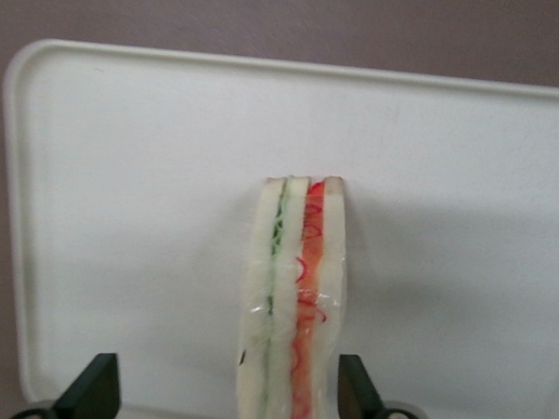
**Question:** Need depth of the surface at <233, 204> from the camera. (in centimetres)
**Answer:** 26.7 cm

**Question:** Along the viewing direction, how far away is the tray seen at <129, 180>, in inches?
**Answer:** 10.6 in

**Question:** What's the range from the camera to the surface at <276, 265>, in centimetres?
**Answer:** 20.6 cm

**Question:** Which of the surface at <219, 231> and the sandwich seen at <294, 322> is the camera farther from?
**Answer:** The surface at <219, 231>

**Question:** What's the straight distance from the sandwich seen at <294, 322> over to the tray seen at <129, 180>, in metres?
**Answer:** 0.145 m

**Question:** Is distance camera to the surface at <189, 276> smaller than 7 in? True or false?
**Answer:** False

